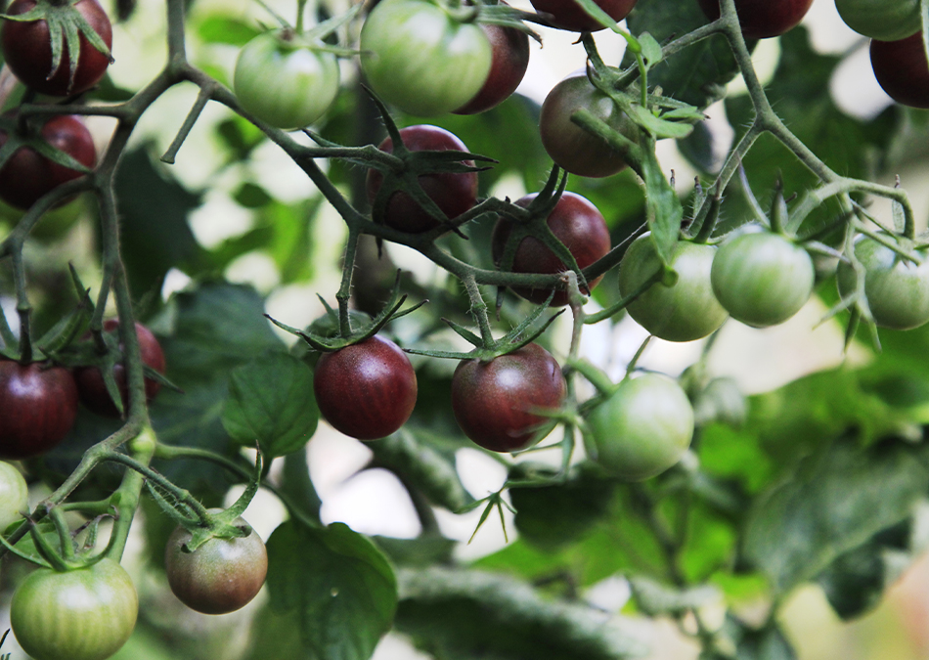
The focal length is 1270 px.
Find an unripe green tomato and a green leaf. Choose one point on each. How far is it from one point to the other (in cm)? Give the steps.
Unripe green tomato: at (641, 427), depth ≈ 28.2 cm
Green leaf: at (272, 404), depth ≈ 36.1 cm
Offset in the image plane ≈ 9.4 cm
Depth offset = 36.1 − 28.2 = 7.9 cm
Distance = √(offset in the image plane² + depth offset²) = √(9.4² + 7.9²) = 12.3 cm
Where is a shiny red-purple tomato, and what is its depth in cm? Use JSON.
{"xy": [567, 231], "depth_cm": 33.9}
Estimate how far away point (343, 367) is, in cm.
32.3
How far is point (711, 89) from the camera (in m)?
0.349
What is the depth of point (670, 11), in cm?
35.9
